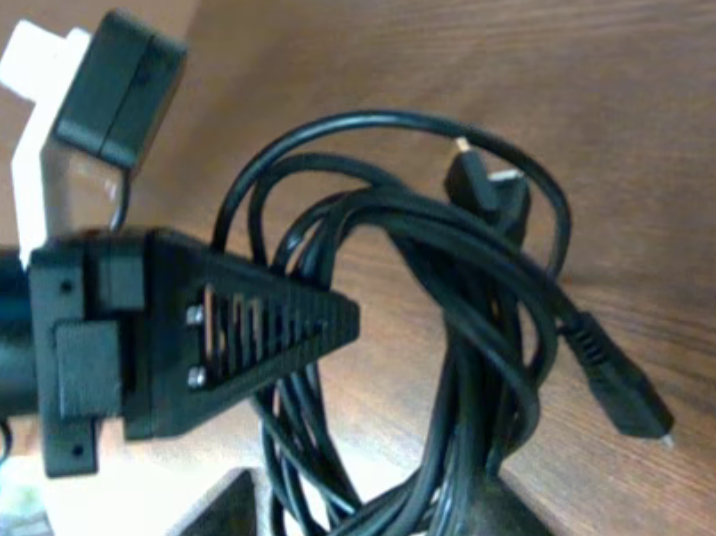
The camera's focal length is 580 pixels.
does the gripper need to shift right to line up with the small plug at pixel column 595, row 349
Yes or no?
yes
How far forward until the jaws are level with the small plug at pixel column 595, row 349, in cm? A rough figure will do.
9 centimeters
